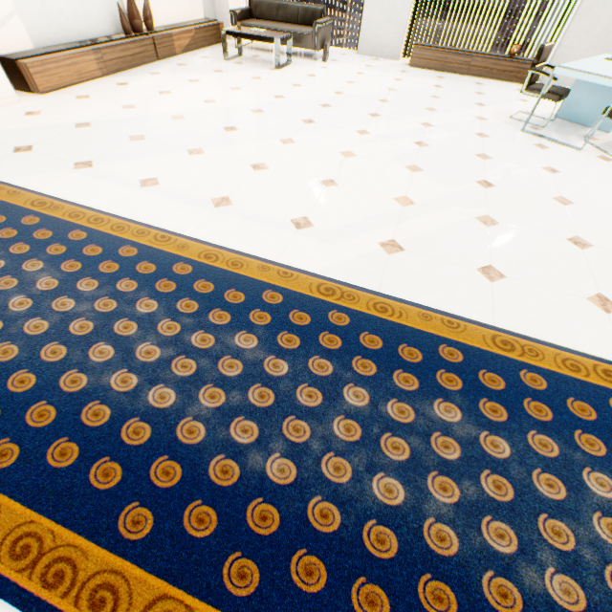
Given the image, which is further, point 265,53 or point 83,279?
point 265,53

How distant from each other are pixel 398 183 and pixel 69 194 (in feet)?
9.88

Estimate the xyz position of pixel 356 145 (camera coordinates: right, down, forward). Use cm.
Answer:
(60, -192, 367)

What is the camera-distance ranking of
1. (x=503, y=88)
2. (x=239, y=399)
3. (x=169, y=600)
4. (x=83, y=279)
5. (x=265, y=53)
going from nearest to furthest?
(x=169, y=600) < (x=239, y=399) < (x=83, y=279) < (x=503, y=88) < (x=265, y=53)

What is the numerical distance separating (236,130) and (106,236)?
7.55 feet

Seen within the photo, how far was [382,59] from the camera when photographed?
23.0 feet

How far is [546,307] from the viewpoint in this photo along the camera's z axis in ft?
6.81

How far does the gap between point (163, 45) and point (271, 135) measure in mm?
3994

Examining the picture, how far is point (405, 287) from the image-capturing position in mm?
2117

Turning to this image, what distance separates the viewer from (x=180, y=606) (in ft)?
3.35

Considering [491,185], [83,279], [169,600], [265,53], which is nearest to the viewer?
[169,600]

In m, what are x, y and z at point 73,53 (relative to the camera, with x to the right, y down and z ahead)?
(-3.28, -3.56, 4.31)

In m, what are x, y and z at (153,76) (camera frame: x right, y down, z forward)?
(-2.49, -3.74, 5.00)

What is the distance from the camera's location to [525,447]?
56.7 inches

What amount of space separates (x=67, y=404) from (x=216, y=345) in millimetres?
719

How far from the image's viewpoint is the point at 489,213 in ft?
9.30

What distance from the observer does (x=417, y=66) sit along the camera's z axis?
6.59m

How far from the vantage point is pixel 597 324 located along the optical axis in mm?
2000

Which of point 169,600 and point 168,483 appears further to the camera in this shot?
point 168,483

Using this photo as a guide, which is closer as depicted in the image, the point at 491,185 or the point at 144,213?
the point at 144,213

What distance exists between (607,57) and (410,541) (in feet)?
22.2

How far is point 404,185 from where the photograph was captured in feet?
10.1

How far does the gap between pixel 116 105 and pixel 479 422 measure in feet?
17.4
